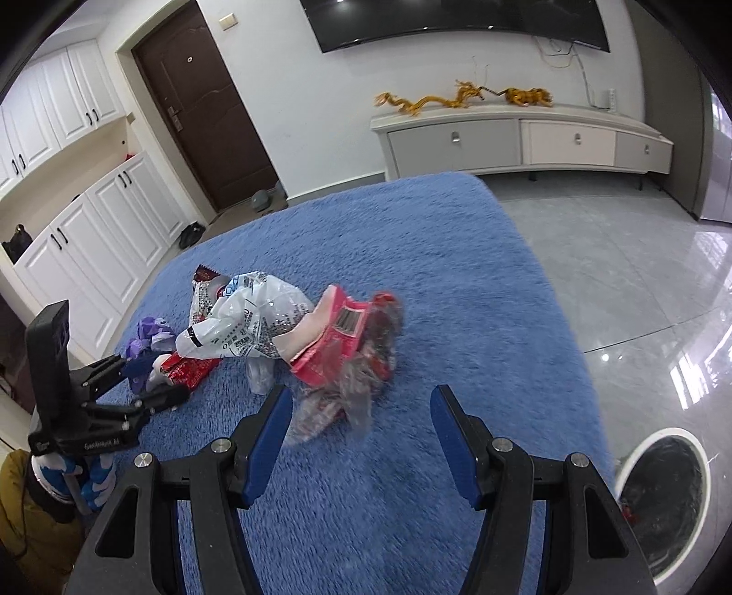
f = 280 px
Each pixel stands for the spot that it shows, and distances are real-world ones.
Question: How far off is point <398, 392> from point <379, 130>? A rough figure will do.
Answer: Best guess: 1134 mm.

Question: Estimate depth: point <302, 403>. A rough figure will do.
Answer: Depth: 163 mm.

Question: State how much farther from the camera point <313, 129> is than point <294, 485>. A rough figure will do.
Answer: By about 1051 mm.

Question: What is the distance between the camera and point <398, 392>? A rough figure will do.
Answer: That's 170 mm.

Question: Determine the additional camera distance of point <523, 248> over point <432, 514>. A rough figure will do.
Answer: Just about 99 mm.

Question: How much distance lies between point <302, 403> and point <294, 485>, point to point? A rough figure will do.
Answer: The distance is about 53 mm.

